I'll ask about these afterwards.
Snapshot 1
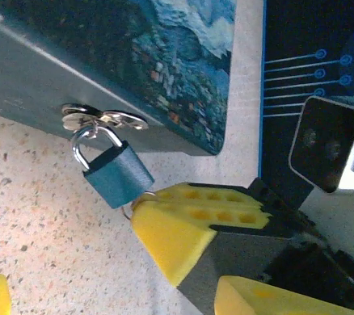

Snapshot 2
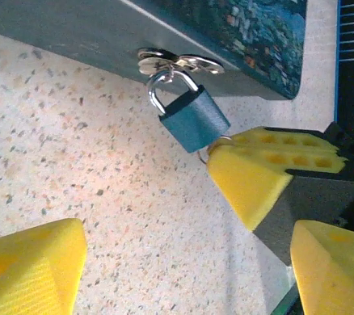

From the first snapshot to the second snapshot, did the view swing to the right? no
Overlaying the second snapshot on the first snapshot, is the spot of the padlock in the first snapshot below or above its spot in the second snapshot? below
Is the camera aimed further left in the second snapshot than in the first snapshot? yes
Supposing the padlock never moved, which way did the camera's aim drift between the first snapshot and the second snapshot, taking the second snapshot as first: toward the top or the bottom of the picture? the top
